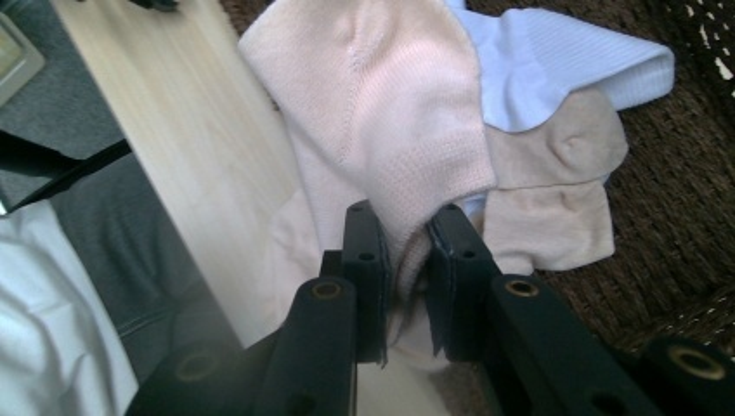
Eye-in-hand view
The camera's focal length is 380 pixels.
The white sock @ x=564, y=70 has a depth from the camera of 250 mm.
In camera coordinates, the beige sock @ x=553, y=200 has a depth of 252 mm.
Weighing the point at x=111, y=318 against the point at x=727, y=115 for camera distance, the nearer is the point at x=727, y=115.
